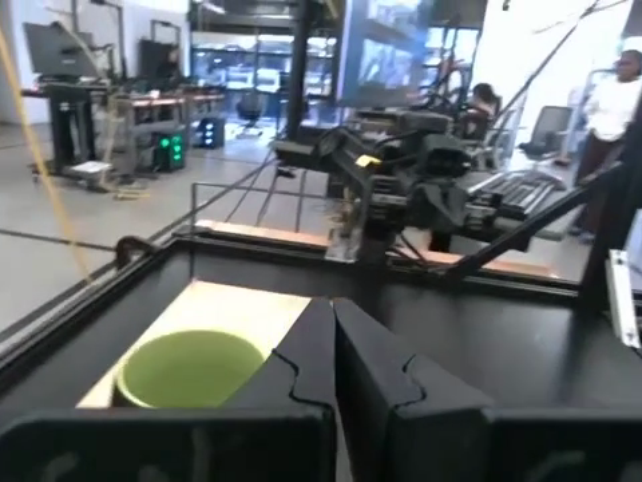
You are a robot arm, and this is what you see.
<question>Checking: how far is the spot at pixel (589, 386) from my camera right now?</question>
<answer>0.521 metres.</answer>
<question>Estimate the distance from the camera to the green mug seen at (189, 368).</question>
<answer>0.271 metres.</answer>
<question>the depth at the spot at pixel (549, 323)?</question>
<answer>0.662 metres.</answer>
